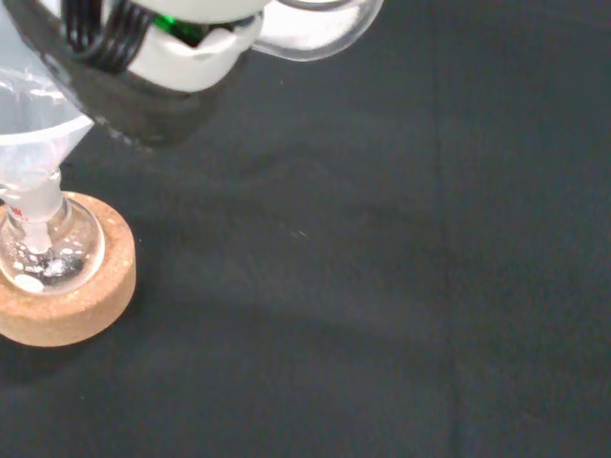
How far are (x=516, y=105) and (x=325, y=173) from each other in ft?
0.669

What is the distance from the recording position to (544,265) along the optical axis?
15.82 inches

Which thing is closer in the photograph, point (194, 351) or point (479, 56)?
point (194, 351)

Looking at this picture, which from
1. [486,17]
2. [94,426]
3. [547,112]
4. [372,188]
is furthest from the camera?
[486,17]

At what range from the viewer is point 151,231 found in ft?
1.149

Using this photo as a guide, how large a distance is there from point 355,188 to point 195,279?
13.4cm

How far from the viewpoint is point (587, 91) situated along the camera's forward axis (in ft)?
1.776

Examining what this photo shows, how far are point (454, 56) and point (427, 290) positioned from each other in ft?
0.851

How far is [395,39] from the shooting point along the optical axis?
0.526m

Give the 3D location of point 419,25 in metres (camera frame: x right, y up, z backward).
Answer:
(0.104, 0.192, -0.548)

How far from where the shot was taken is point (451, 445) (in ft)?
1.021

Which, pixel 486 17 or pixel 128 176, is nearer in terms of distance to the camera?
pixel 128 176

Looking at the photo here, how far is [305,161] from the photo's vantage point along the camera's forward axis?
0.412 m

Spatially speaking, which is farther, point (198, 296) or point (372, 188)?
point (372, 188)

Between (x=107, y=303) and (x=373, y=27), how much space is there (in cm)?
36.1

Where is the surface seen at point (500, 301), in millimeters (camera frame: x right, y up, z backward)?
(123, -46, -375)

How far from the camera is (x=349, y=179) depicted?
1.349 ft

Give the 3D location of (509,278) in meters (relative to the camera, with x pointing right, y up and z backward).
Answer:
(0.133, -0.032, -0.388)

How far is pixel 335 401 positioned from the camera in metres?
0.312

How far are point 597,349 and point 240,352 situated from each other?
224 mm

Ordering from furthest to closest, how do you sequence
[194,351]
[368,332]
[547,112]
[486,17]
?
[486,17], [547,112], [368,332], [194,351]

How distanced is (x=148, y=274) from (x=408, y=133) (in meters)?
0.231

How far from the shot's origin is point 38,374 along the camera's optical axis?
288 mm
